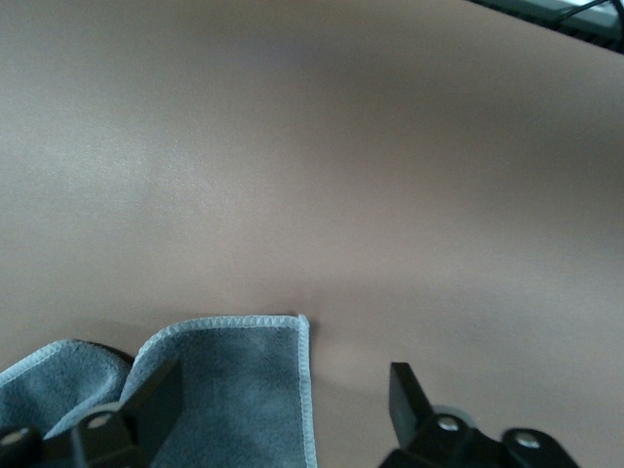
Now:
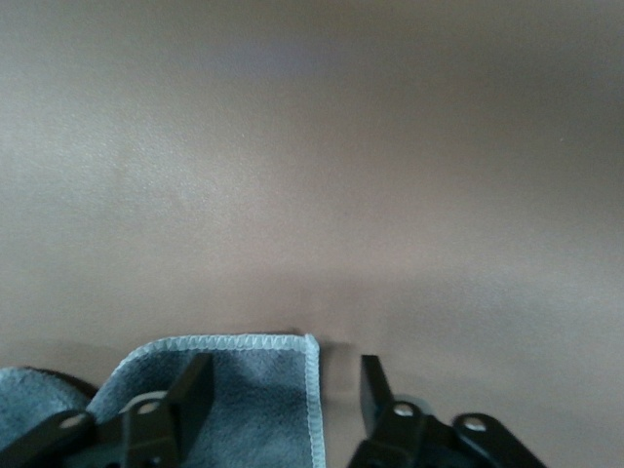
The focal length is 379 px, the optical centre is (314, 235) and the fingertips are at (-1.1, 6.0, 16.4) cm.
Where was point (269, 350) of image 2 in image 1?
[269, 328]
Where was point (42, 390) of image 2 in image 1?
[93, 356]
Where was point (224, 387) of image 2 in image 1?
[233, 358]
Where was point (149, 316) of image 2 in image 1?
[174, 301]
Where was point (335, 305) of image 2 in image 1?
[324, 293]
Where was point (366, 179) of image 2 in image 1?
[349, 193]
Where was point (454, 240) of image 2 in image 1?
[421, 243]
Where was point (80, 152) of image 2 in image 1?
[120, 169]
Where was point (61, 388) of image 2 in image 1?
[108, 355]
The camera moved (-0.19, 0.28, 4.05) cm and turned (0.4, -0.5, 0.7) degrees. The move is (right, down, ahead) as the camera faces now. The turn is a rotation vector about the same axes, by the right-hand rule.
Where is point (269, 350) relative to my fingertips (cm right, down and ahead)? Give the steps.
In image 1: (269, 328)
Lens distortion: small
Without the rotation = (269, 328) rotated by (-0.4, 0.5, -0.7) degrees = (273, 331)
Shift in y = 331 − 350 = -19 px
Pixels from centre = 331 − 235 = 96 px
Depth = (focal length × move down − pixels from centre × move ahead) ÷ shift = (379 × 0.28 − 96 × 4.05) ÷ (-19) = (106.12 − 388.8) ÷ (-19) = -282.68 ÷ (-19) = 14.9 cm
Right of the camera = (x − centre x) × depth ÷ focal length = (269 − 314) × 14.9 ÷ 379 = -1.8 cm
Down from the camera = (y − centre y) × depth ÷ focal length = (350 − 235) × 14.9 ÷ 379 = 4.5 cm
Offset = (right, down, depth) − fingertips = (-1.8, 4.5, 14.9) − (-1.1, 6.0, 16.4) = (-0.7, -1.5, -1.5) cm
Between the fingers? maybe
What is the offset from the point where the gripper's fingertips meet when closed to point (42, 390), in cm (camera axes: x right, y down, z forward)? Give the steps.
In image 1: (93, 356)
Lens distortion: small
Without the rotation = (93, 356) rotated by (-0.4, 0.5, -0.7) degrees = (98, 361)
Shift in x = 98 − 42 = 56 px
Pixels from centre = 98 − 314 = -216 px
Depth = (focal length × move right − pixels from centre × move ahead) ÷ shift = (379 × (-0.19) − (-216) × 4.05) ÷ 56 = (-72.01 − (-874.8)) ÷ 56 = 802.79 ÷ 56 = 14.3 cm
Right of the camera = (x − centre x) × depth ÷ focal length = (42 − 314) × 14.3 ÷ 379 = -10.3 cm
Down from the camera = (y − centre y) × depth ÷ focal length = (390 − 235) × 14.3 ÷ 379 = 5.8 cm
Offset = (right, down, depth) − fingertips = (-10.3, 5.8, 14.3) − (-1.1, 6.0, 16.4) = (-9.2, -0.2, -2.1) cm
Between the fingers? no
